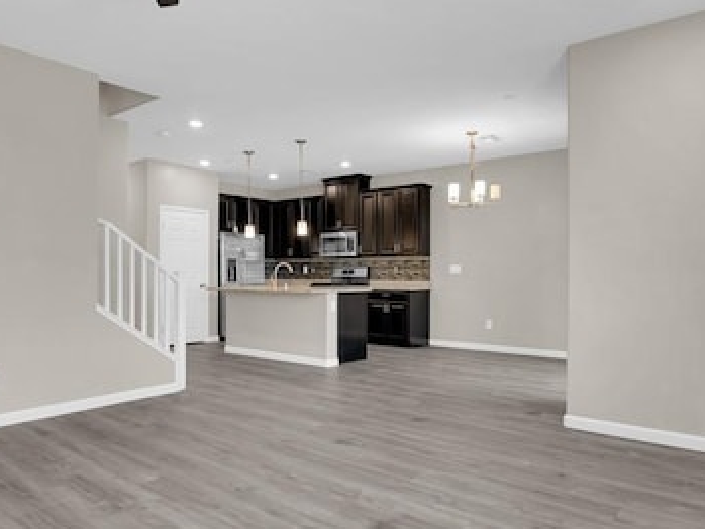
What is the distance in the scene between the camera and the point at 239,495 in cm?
247

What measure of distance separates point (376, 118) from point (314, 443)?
345 centimetres

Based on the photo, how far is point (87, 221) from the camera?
13.4 feet

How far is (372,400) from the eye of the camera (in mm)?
4408

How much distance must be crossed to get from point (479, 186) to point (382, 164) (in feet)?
7.70

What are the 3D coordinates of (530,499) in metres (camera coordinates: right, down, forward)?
(0.86, 1.16, 2.50)

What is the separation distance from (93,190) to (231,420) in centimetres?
220

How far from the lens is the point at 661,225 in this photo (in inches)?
134

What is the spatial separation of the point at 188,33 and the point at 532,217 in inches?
204

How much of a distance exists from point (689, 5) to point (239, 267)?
7075 mm

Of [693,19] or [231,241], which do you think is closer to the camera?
[693,19]

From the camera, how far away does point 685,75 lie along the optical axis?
334cm

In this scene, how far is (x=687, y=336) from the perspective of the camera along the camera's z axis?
3292 mm

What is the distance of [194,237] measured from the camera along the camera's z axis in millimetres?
7807

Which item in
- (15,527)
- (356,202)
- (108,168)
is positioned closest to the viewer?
(15,527)

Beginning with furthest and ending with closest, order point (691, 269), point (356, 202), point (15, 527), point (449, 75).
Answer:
point (356, 202) > point (449, 75) > point (691, 269) > point (15, 527)

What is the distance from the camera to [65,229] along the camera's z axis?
3.93 metres

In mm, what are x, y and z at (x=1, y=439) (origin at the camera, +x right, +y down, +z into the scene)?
(-2357, 1171, 3239)

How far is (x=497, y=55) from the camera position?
3.88m

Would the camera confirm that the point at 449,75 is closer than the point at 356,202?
Yes

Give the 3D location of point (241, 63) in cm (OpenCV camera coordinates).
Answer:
(-87, -155, 393)

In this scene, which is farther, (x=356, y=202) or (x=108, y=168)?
(x=356, y=202)

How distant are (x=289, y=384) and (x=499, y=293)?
3.67 m
